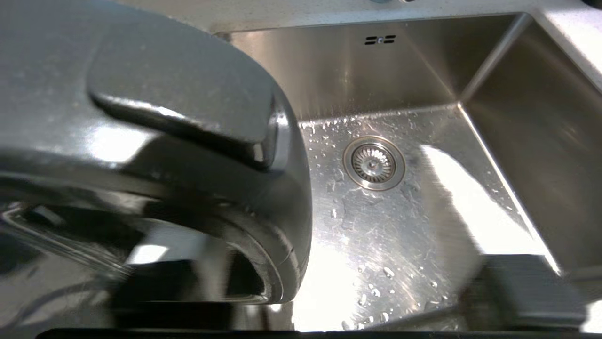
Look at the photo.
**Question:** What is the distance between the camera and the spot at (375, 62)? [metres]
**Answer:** 0.508 metres.

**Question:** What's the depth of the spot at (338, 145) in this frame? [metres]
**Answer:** Close to 0.586 metres.

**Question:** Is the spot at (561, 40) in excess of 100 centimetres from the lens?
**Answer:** no

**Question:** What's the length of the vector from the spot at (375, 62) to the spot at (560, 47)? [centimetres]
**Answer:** ~27.0 centimetres

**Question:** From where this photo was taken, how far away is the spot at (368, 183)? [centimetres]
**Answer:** Roughly 55.4 centimetres from the viewpoint.

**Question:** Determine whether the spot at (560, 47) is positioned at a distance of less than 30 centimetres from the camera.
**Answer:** no

